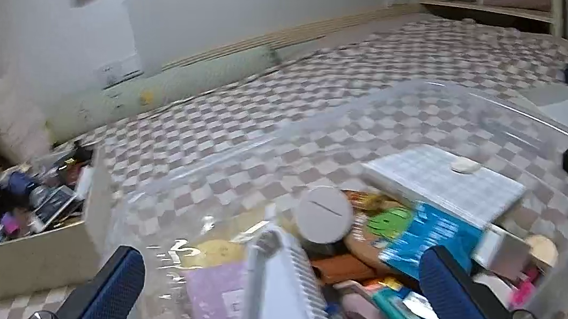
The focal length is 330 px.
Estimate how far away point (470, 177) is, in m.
0.29
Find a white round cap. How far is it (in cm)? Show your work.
Pixel: (325, 213)
Edges: (309, 189), (337, 241)
Span in the image = √((337 - 309)² + (241 - 189)²) = 59 px
Actual span ≈ 5.0 cm
Depth = focal length · actual span / span in the image = 330 · 5.0 / 59 = 28.0 cm
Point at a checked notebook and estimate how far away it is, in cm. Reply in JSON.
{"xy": [443, 181], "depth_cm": 29.0}
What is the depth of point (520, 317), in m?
0.06
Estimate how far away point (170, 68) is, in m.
1.20
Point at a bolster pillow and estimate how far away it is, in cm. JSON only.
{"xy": [174, 87], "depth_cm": 110.7}
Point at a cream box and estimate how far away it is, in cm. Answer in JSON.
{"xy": [41, 253], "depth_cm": 40.0}
